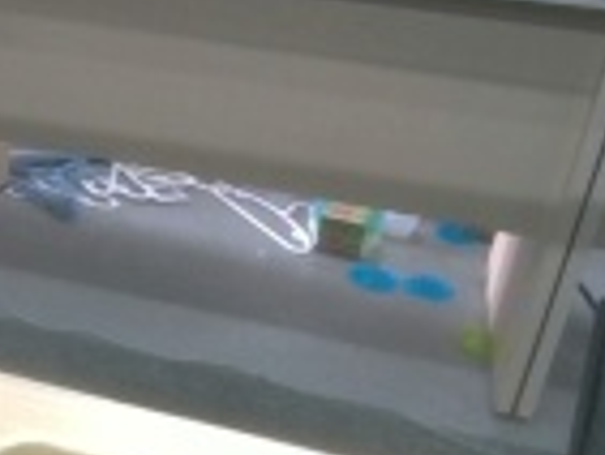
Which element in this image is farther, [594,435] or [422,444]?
[422,444]

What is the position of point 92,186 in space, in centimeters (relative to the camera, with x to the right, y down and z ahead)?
(-51.5, -10.2, 226.6)

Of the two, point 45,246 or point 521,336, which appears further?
point 45,246

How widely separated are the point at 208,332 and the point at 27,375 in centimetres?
37.3

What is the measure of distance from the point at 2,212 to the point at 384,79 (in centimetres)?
98.8

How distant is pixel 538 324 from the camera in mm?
1637

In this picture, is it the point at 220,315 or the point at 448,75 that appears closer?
the point at 448,75

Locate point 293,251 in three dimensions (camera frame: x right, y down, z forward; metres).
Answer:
(-0.027, 0.054, 2.148)

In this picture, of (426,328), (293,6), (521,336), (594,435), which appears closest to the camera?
(594,435)

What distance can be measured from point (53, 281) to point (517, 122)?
90.3 cm

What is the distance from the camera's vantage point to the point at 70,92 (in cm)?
156.7

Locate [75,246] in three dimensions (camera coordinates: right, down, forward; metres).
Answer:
(-0.490, 0.040, 1.982)

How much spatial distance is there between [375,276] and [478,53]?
0.729 m

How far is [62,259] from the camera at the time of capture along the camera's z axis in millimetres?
1922

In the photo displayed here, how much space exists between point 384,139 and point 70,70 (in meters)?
0.522

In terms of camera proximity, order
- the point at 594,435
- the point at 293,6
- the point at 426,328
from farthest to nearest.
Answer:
1. the point at 426,328
2. the point at 293,6
3. the point at 594,435

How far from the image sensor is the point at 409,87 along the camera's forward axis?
1.502 m

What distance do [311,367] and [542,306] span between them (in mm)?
396

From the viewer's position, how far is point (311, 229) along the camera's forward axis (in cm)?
222.7

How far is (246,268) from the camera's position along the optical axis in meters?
2.026

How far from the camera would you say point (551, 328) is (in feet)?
5.368

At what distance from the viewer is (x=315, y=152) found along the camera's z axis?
156.3cm

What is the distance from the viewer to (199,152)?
62.49 inches
